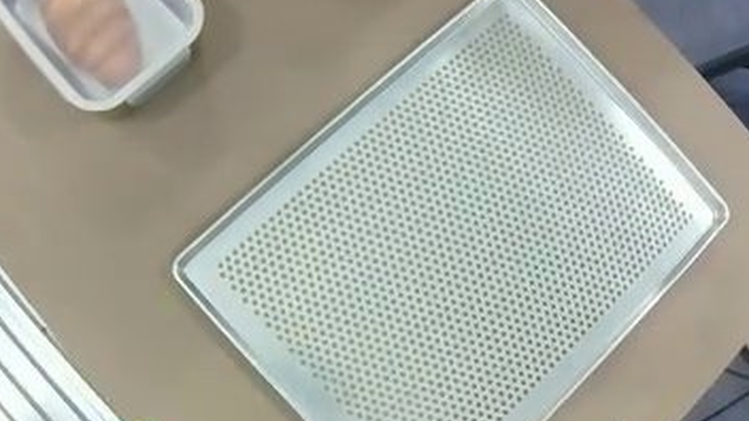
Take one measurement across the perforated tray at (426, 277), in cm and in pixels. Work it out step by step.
Actual span ≈ 30.7 cm
Edge pixels: (337, 118), (580, 380)
Span in pixels = √((580 - 337)² + (380 - 118)²) = 357 px
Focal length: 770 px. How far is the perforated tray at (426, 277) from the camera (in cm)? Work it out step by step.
Depth = focal length × actual span / span in pixels = 770 × 30.7 / 357 = 66.2 cm
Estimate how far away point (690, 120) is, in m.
0.697
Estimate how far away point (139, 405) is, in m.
0.599
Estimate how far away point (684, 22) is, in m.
1.720
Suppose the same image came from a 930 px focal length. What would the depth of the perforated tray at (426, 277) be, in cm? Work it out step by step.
Depth = focal length × actual span / span in pixels = 930 × 30.7 / 357 = 80.0 cm
